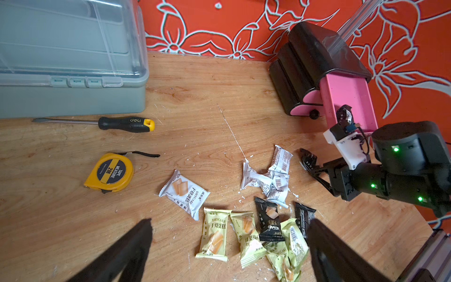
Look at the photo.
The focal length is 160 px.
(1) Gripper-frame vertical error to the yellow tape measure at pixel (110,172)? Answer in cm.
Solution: 8.4 cm down
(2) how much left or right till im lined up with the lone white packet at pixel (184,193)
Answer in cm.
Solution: 8.0 cm left
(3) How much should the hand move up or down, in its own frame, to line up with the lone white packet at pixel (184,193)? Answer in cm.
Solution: 13.3 cm down
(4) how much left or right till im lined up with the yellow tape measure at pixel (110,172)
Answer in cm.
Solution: 20.0 cm left
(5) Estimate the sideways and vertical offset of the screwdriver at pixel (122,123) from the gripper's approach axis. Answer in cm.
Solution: 21.0 cm left, 3.3 cm down
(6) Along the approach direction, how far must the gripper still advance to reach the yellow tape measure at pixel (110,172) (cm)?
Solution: 15.1 cm
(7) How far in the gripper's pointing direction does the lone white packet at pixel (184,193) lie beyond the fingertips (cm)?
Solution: 15.6 cm
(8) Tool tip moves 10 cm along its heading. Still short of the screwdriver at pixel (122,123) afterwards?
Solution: yes
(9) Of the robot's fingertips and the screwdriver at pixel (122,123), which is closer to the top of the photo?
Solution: the screwdriver at pixel (122,123)
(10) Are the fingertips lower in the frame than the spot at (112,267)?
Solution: no
